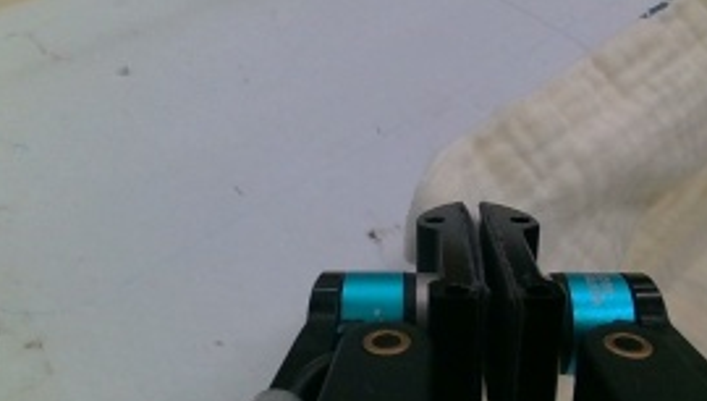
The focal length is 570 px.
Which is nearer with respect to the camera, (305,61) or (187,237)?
(187,237)

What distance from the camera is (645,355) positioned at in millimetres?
65

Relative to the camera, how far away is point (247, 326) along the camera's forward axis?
0.617ft

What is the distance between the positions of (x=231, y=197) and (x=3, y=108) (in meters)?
0.121

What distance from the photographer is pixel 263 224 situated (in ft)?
0.713

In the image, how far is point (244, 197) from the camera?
0.743ft

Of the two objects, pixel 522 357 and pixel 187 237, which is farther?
pixel 187 237

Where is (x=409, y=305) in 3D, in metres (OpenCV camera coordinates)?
(0.009, 0.016, 0.085)

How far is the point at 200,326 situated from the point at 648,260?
0.522 feet

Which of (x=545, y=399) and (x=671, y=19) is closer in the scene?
(x=545, y=399)

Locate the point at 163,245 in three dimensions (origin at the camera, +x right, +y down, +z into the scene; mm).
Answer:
(-68, 16, 213)

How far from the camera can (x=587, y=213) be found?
6.53 inches

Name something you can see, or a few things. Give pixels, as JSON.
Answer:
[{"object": "cloth", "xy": [700, 119]}]

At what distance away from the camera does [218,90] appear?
0.896 ft

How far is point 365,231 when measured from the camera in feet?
0.698

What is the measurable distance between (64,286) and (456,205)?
0.149 meters

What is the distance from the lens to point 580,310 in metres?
0.078

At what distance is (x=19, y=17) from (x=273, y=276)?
22.4 cm
